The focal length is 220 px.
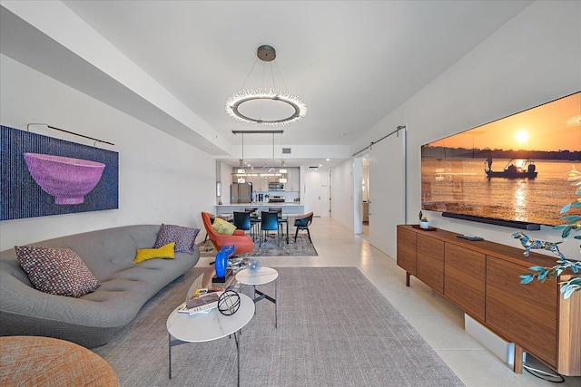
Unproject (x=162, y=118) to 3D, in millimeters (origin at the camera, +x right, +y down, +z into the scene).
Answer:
(-2214, -1308, 3756)

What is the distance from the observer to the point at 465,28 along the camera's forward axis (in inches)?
87.8

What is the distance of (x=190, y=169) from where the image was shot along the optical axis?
19.3ft

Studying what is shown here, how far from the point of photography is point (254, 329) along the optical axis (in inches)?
88.4

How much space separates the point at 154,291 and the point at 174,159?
336 cm

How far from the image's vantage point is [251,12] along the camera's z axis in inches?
80.3

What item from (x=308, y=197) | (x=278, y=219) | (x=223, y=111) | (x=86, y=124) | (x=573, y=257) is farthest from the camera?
(x=308, y=197)

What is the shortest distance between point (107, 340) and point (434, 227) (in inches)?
160

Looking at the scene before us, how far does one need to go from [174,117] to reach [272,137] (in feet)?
10.5

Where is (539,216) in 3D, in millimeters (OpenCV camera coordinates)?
(2060, 188, 1788)

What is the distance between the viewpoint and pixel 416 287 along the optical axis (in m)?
3.20

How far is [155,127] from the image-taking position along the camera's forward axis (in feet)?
14.0

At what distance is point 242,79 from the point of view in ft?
10.5

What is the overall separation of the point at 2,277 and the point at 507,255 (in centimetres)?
388

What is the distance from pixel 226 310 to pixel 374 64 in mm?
3297

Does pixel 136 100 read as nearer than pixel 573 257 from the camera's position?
No

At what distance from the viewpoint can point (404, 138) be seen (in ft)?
13.1

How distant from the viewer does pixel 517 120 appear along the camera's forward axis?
1958 millimetres

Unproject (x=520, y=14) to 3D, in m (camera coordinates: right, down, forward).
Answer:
(2.16, -1.69, 2.03)

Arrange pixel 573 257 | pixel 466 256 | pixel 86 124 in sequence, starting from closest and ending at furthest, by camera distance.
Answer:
1. pixel 573 257
2. pixel 466 256
3. pixel 86 124

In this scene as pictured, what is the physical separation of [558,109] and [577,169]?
481mm

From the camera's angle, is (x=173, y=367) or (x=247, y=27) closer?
(x=173, y=367)

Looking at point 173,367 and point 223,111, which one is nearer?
point 173,367
